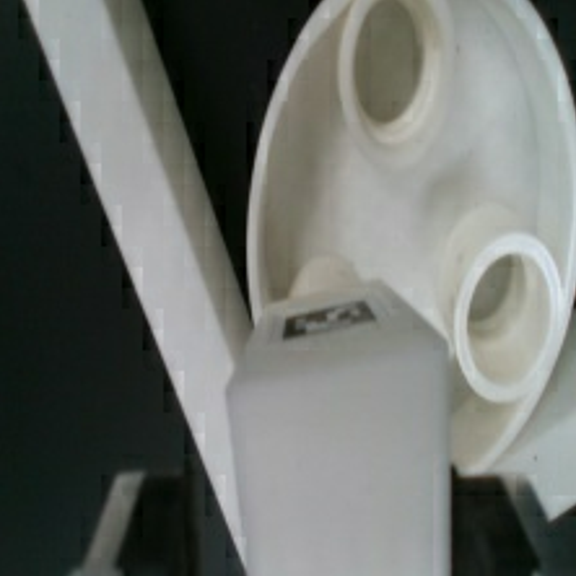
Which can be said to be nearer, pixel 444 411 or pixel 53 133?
pixel 444 411

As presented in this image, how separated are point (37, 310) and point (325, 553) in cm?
14.2

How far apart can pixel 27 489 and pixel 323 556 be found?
0.541 ft

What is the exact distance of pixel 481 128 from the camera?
0.135 meters

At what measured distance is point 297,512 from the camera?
2.78 inches

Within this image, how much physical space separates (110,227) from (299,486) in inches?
4.54

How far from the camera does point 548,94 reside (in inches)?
4.70

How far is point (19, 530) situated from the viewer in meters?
0.187

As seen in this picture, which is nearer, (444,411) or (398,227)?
(444,411)

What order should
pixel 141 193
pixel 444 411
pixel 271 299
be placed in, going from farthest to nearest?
1. pixel 271 299
2. pixel 141 193
3. pixel 444 411

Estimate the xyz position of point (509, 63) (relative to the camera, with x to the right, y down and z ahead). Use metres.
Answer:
(0.070, -0.040, 0.128)

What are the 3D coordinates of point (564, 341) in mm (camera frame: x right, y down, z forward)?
(100, 11, 148)

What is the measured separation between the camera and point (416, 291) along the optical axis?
0.148 meters

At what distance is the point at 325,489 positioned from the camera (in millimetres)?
70

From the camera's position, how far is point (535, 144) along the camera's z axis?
0.131 m

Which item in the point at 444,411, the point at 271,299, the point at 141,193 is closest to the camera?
the point at 444,411

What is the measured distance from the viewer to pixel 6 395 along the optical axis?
17.3 centimetres

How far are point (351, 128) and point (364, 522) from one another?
7.0 centimetres

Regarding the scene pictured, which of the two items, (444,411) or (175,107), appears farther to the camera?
(175,107)

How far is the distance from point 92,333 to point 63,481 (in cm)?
4.4

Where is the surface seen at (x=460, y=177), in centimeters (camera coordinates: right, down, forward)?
(5.9, -2.1, 13.9)

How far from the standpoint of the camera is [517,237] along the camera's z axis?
0.414ft

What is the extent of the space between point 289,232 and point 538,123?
8.2cm
